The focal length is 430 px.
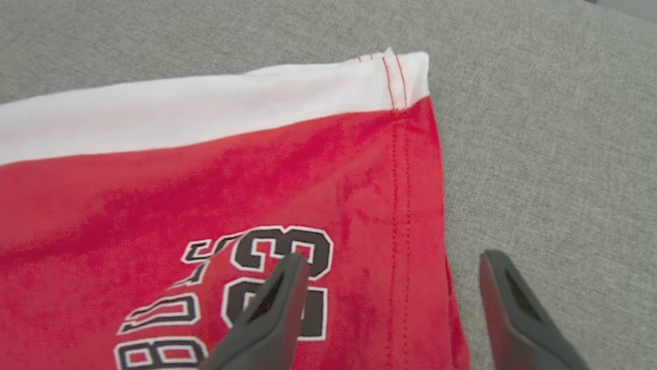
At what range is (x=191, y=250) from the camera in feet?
0.504

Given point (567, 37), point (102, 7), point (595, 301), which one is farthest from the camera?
point (102, 7)

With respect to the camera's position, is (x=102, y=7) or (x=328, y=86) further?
(x=102, y=7)

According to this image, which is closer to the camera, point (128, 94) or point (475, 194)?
point (475, 194)

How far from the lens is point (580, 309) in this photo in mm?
135

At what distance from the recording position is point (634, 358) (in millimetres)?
125

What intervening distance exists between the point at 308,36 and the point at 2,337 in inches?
6.43

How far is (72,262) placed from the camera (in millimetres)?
156

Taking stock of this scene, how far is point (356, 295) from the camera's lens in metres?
0.139

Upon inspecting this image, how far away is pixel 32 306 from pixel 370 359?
11.1 cm

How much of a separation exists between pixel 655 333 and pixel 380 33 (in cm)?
16.8

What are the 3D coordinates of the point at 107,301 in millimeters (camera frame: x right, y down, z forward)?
(-72, 38, 146)

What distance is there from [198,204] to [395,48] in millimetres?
110

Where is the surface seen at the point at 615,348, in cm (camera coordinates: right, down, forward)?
(9.7, 5.5, 12.7)

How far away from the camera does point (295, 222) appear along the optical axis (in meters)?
0.151

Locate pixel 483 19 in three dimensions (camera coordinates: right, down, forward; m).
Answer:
(0.075, -0.081, 0.207)

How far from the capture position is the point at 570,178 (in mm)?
159

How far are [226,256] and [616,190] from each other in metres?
0.148

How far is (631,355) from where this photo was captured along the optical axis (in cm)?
12.6

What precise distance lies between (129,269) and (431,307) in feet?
0.338

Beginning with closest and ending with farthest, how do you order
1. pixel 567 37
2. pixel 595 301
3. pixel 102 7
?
1. pixel 595 301
2. pixel 567 37
3. pixel 102 7

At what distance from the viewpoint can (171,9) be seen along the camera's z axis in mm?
226
